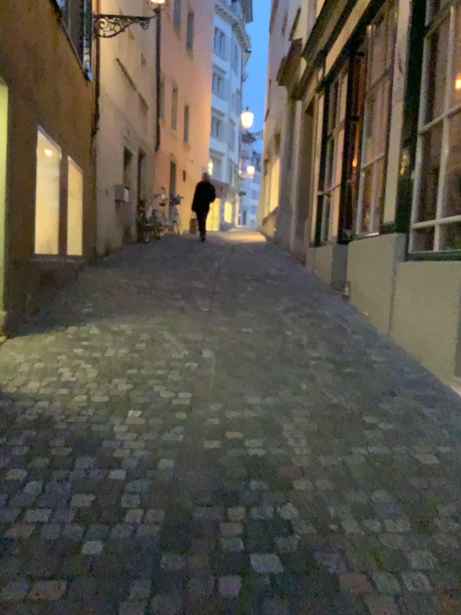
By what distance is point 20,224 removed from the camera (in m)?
4.84

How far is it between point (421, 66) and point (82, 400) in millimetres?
3578

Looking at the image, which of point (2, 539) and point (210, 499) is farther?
point (210, 499)

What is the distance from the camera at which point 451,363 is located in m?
3.52

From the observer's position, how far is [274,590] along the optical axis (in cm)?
171

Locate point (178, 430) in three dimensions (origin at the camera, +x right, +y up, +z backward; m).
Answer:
(-0.26, -0.61, -2.84)

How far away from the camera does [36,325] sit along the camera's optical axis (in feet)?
16.1

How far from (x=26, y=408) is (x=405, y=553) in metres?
2.03

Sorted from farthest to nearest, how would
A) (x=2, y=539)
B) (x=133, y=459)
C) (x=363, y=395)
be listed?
(x=363, y=395) → (x=133, y=459) → (x=2, y=539)

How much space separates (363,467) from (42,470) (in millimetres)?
1361

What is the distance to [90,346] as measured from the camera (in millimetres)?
4255

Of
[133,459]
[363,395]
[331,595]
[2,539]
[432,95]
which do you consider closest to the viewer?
[331,595]

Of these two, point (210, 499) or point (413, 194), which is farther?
point (413, 194)

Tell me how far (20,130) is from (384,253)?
3222mm

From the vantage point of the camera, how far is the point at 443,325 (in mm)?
3637

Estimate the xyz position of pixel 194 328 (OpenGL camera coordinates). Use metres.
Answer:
(-0.31, -0.18, -4.90)

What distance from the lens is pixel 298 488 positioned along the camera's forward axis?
7.51 feet

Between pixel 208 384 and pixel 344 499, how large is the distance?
4.83 ft

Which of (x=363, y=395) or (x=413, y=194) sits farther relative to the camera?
(x=413, y=194)

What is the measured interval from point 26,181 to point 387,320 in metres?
3.26

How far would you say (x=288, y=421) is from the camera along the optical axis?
2.98m

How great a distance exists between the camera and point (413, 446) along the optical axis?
8.75 feet

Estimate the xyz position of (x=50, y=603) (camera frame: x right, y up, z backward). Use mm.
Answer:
(-518, -851, -1637)
